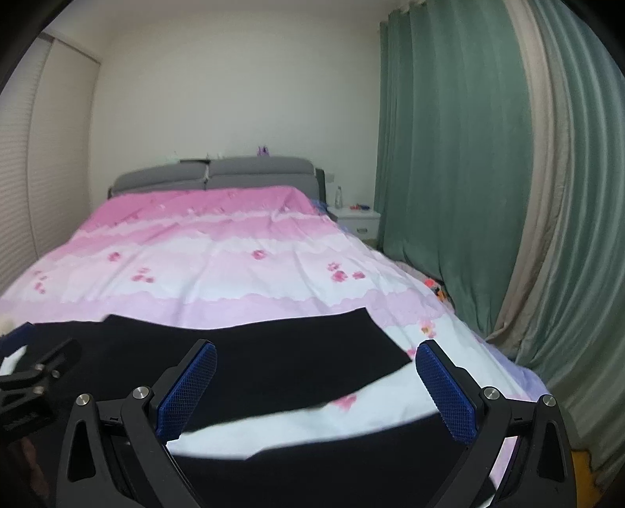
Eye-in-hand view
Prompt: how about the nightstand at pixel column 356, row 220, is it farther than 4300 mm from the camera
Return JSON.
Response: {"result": false}

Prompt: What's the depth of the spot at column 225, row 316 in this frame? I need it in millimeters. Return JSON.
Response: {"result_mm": 468}

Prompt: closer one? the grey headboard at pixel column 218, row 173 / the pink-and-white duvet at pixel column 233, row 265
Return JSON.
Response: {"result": "pink-and-white duvet"}

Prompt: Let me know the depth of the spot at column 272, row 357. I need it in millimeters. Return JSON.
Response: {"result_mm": 388}

